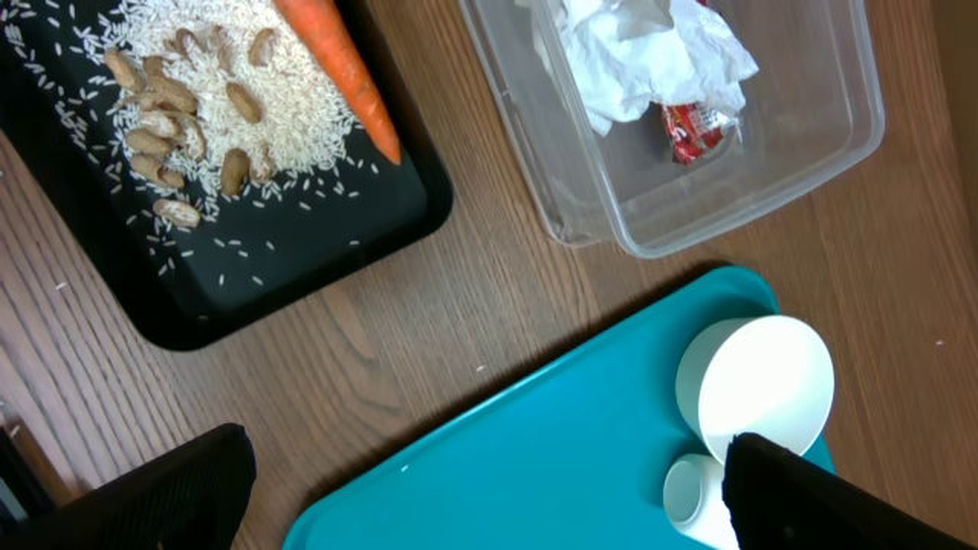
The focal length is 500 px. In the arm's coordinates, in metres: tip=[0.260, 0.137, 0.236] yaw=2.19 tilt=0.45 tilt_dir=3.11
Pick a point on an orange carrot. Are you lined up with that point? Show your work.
Orange carrot: pixel (358, 92)
Spot straight below the gripper: (385, 288)
Offset right in the image ≈ -0.017 m
Offset up in the image ≈ 0.119 m
Image right, in the arm's axes = (cos(yaw), sin(yaw)) = (cos(2.19), sin(2.19)) = (-0.580, 0.814)
Image up, in the arm's axes = (-sin(yaw), cos(yaw)) = (-0.814, -0.580)
Move = offset right · image right + offset up · image up = -0.017 · (-0.580, 0.814) + 0.119 · (-0.814, -0.580) = (-0.087, -0.083) m
Goal = tip + move = (0.260, 0.137) + (-0.087, -0.083) = (0.173, 0.054) m
Length of the move = √((-0.087)² + (-0.083)²) = 0.120 m
Lined up (within 0.02 m)? 0.120 ≥ 0.02, so no
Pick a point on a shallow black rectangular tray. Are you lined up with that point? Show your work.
Shallow black rectangular tray: pixel (188, 310)
Spot straight below the gripper: (385, 288)
Offset right in the image ≈ -0.117 m
Offset up in the image ≈ -0.011 m
Image right, in the arm's axes = (cos(yaw), sin(yaw)) = (cos(2.19), sin(2.19)) = (-0.580, 0.814)
Image up, in the arm's axes = (-sin(yaw), cos(yaw)) = (-0.814, -0.580)
Move = offset right · image right + offset up · image up = -0.117 · (-0.580, 0.814) + (-0.011) · (-0.814, -0.580) = (0.077, -0.089) m
Goal = tip + move = (0.260, 0.137) + (0.077, -0.089) = (0.337, 0.048) m
Length of the move = √(0.077² + (-0.089)²) = 0.118 m
Lined up (within 0.02 m)? 0.118 ≥ 0.02, so no
